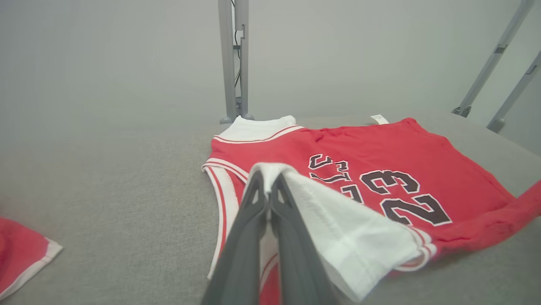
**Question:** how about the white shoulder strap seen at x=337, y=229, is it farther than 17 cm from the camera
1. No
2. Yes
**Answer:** 1

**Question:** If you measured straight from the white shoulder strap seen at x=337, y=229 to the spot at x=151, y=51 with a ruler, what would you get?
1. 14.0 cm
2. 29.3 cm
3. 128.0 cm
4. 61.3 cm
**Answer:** 4

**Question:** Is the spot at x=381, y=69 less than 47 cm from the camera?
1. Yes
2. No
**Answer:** 2

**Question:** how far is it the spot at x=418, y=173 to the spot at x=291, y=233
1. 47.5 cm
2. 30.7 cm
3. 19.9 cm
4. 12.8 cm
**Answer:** 2

